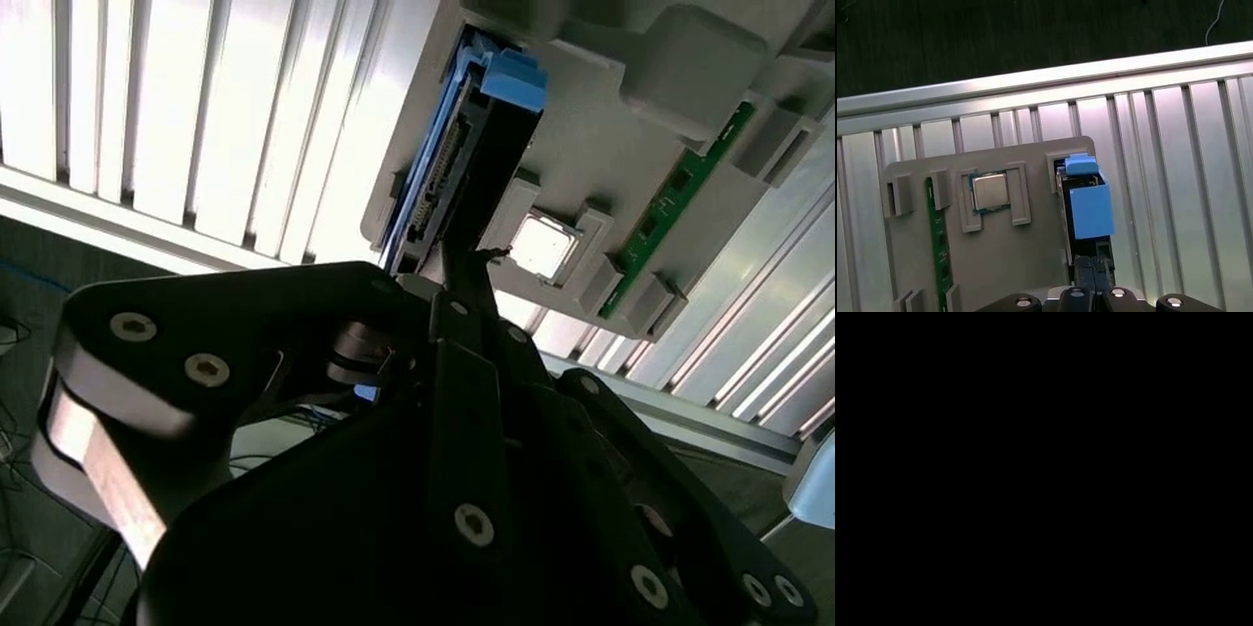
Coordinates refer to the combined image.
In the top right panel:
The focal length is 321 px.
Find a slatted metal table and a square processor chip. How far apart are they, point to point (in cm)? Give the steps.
Slatted metal table: pixel (1215, 179), depth ≈ 32.9 cm
Square processor chip: pixel (990, 192), depth ≈ 30.3 cm
Gap in the image plane ≈ 22.6 cm
Depth gap = 32.9 − 30.3 = 2.6 cm
Straight-line distance = √(gap in the image plane² + depth gap²) = √(22.6² + 2.6²) = 22.7 cm
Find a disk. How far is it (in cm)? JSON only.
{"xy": [1086, 206], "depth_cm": 16.4}
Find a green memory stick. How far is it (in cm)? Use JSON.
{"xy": [937, 251], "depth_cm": 28.7}
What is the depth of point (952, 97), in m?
0.33
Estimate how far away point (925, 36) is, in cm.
113.7
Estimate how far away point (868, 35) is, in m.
1.13
